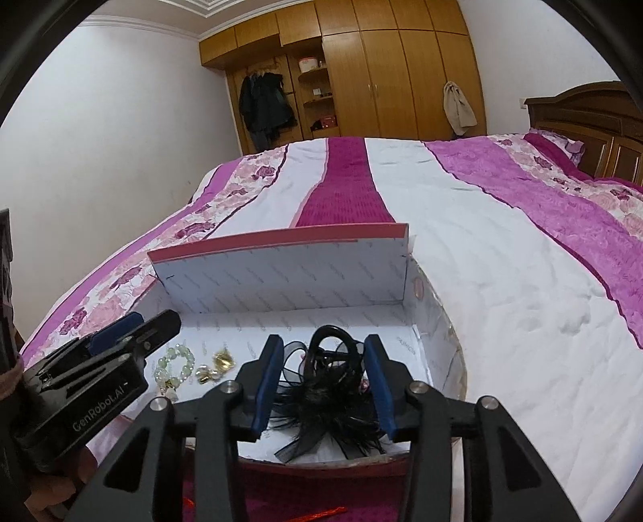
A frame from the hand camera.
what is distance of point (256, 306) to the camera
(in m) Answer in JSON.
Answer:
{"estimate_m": 0.252}
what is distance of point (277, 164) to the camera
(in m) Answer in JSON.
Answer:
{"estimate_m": 1.023}
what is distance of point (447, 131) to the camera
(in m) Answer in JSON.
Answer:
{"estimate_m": 1.931}
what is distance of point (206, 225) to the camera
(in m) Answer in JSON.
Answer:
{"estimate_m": 0.558}
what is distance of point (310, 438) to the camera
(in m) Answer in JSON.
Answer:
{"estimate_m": 0.118}
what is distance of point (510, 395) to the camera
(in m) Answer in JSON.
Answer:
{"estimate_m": 0.117}
